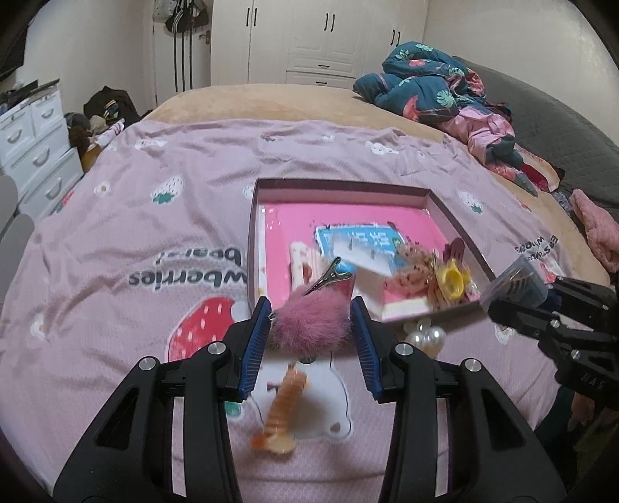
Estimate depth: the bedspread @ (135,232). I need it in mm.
~256 mm
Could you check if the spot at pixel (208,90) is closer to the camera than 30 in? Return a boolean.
false
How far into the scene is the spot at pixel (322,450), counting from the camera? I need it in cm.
~13.5 cm
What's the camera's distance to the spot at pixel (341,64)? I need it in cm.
~202.0 cm
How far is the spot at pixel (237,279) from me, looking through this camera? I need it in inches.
~9.5 in
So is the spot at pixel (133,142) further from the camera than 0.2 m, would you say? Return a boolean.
true
